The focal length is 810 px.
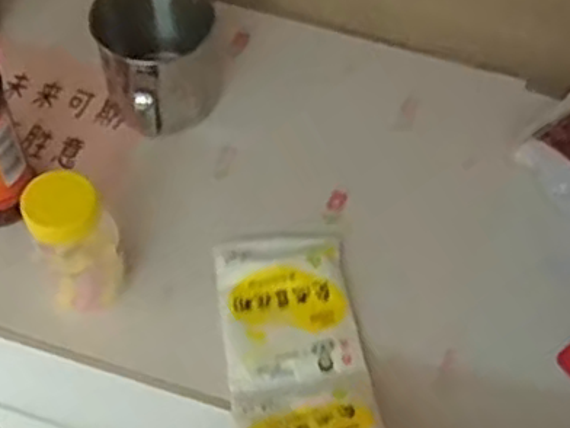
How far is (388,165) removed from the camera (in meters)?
0.64

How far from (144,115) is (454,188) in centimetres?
23.9

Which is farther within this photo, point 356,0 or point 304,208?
point 356,0

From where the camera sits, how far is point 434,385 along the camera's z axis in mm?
557

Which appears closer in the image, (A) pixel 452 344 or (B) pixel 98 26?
(A) pixel 452 344

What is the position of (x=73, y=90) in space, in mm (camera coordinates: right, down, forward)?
(-174, -99, 693)

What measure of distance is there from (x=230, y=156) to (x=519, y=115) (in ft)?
0.76

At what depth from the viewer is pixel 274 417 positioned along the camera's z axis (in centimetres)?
49.1

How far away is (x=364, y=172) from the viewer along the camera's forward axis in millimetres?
637

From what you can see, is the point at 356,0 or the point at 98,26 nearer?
the point at 98,26

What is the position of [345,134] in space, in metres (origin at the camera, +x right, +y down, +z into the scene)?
(0.048, -0.060, 0.651)

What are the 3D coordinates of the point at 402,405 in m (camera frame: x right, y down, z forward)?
(0.082, 0.134, 0.555)

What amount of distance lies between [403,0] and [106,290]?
0.34m

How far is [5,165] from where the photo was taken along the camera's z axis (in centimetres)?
56.6

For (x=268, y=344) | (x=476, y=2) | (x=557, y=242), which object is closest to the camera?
(x=268, y=344)

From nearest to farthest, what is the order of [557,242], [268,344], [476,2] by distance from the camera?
[268,344], [557,242], [476,2]

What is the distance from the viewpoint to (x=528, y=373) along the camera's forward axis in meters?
0.55

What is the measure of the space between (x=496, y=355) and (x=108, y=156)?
333mm

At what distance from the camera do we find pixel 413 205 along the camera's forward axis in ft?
2.05

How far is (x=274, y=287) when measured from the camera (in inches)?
22.61

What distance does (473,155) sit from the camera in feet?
2.11

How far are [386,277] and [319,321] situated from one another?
0.226ft

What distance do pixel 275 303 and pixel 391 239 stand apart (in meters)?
0.11
